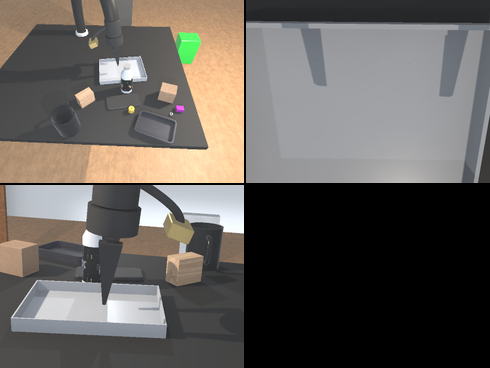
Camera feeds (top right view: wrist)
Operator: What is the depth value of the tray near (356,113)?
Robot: Close to 0.169m.
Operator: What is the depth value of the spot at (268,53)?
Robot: Close to 0.163m.
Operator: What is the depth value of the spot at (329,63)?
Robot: Close to 0.160m.
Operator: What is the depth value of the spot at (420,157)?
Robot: Close to 0.174m.
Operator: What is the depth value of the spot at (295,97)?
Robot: Close to 0.171m.
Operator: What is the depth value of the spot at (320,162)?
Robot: Close to 0.186m.
